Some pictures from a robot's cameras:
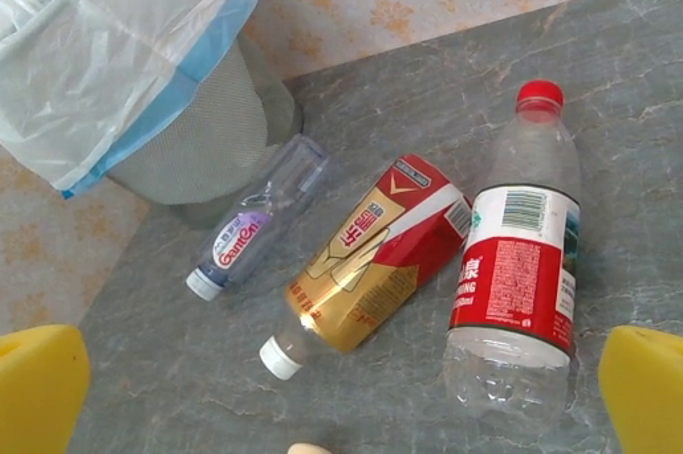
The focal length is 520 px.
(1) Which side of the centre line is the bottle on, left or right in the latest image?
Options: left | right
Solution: right
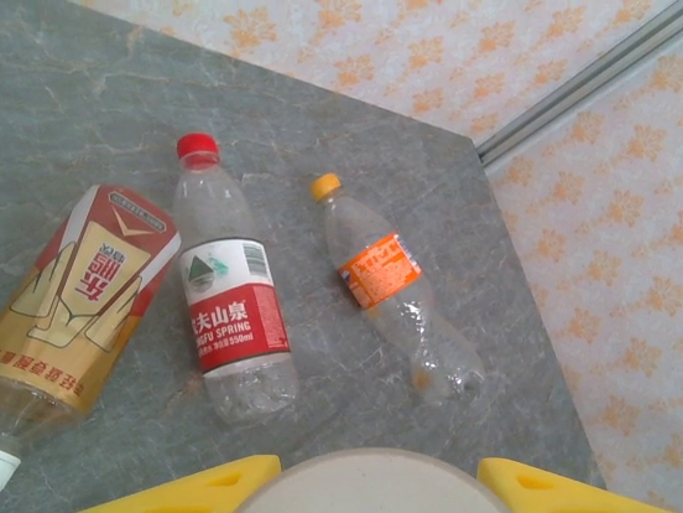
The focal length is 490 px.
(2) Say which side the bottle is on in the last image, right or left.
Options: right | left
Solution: left
